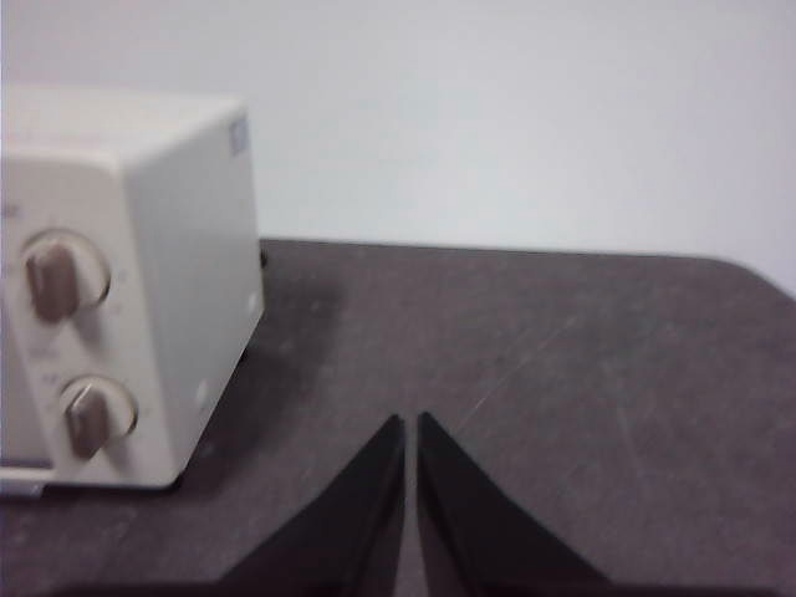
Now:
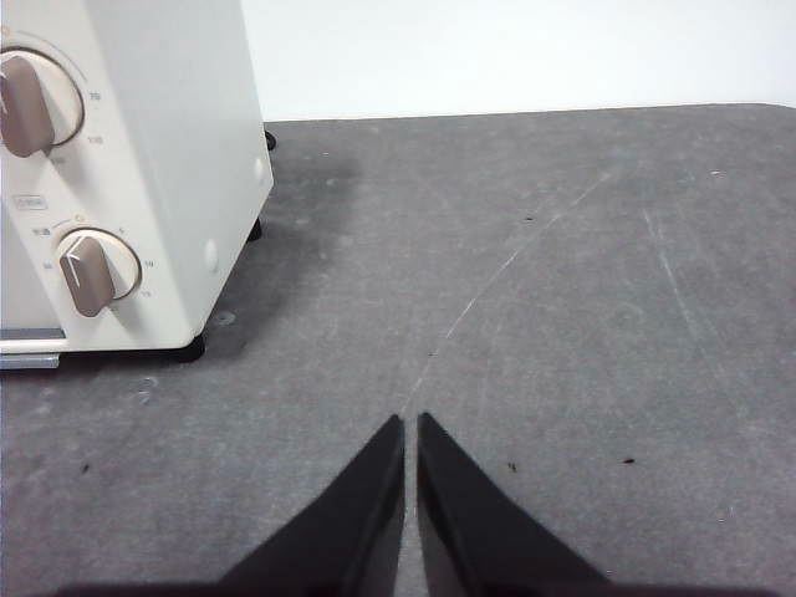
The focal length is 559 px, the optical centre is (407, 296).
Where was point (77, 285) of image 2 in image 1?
[77, 430]
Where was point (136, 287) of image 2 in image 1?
[129, 432]
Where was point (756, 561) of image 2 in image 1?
out of view
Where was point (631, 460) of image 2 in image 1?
out of view
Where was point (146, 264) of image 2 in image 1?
[142, 413]
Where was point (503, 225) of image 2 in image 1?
[474, 365]
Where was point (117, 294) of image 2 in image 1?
[111, 437]
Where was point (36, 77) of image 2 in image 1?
[72, 260]
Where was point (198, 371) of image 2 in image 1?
[176, 505]
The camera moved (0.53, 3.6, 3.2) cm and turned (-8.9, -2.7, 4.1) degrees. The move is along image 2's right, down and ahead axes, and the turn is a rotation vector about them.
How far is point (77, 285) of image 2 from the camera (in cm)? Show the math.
Same point in image 1: (77, 430)
Lens distortion: small
With the camera's turn undone = (77, 430) rotated by (8.9, 2.7, -4.1) degrees = (127, 360)
Shift in y = 360 - 285 = 75 px
Pixels from centre = 360 - 296 = 64 px
Depth = (focal length · move down - pixels from centre · move ahead) / shift = (559 · 3.6 - 64 · 3.2) / 75 = (2012.4 - 204.8) / 75 = 1807.6 / 75 = 24.1 cm
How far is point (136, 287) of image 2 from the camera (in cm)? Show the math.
Same point in image 1: (129, 432)
Lens distortion: small
With the camera's turn undone = (129, 432) rotated by (8.9, 2.7, -4.1) degrees = (175, 358)
Shift in y = 358 - 287 = 71 px
Pixels from centre = 358 - 296 = 62 px
Depth = (focal length · move down - pixels from centre · move ahead) / shift = (559 · 3.6 - 62 · 3.2) / 71 = (2012.4 - 198.4) / 71 = 1814 / 71 = 25.5 cm
